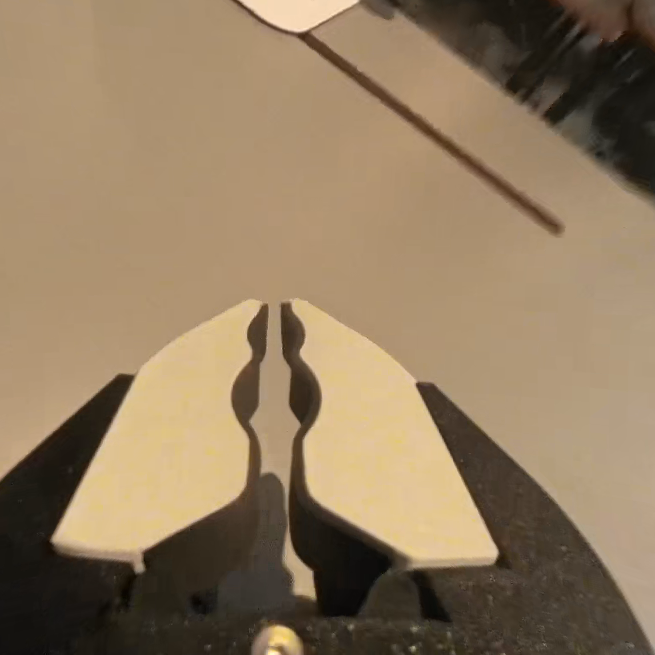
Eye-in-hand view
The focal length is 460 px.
What's the distance to point 280,91 from the camera position? Use centimetres. Tell me briefly.
=> Close to 31.8 cm.
depth of point 29,360
Use centimetres. Tell me briefly.
=> It's about 15.7 cm away.
What's the distance from my viewpoint to point 76,14? Use centimetres. Tell me briefly.
=> 25.9 cm from the camera.
How far is point 248,395 from me, looking through this camera? Use centimetres. Tell me briefly.
=> I'd estimate 10.2 cm.
I need to know which of point 379,125 and point 447,516 is farther from the camera. Tell me briefly.
=> Point 379,125 sits farther back.
How far off is point 242,283 from whoever took this picture? Use centimetres. Tell me briefly.
=> Roughly 22.2 cm from the viewpoint.
Please give distance of point 29,360 from point 242,283. Use centimetres. Tell me briefly.
=> 9.9 cm
